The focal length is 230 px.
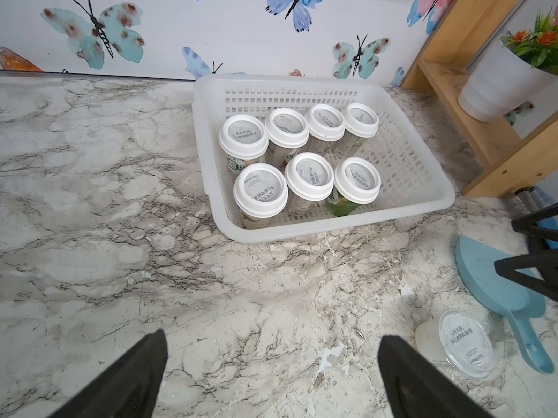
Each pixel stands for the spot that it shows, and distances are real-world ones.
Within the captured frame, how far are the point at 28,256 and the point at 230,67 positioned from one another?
1.576ft

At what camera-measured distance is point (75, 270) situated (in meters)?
0.276

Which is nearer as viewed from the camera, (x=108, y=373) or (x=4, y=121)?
(x=108, y=373)

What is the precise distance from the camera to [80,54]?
433mm

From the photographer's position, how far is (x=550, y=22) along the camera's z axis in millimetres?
450

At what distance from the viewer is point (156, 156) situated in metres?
0.385

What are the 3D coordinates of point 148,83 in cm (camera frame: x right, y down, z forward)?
(-26.4, -23.7, 46.8)

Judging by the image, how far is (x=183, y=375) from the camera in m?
0.252

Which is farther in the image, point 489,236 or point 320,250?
point 489,236

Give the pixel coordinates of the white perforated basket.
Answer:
[416, 202]

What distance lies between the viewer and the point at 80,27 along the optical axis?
0.404 m

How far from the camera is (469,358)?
278mm

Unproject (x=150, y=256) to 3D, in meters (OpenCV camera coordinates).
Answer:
(-0.172, 0.060, 0.305)

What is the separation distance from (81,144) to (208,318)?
1.078ft

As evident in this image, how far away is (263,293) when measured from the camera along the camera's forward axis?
1.040ft

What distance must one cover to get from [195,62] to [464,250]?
0.625 m

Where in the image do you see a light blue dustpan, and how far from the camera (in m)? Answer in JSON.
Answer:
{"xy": [491, 282], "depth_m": 0.403}

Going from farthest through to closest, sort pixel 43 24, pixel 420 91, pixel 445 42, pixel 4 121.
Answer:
pixel 420 91
pixel 445 42
pixel 43 24
pixel 4 121

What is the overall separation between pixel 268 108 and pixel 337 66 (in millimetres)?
308
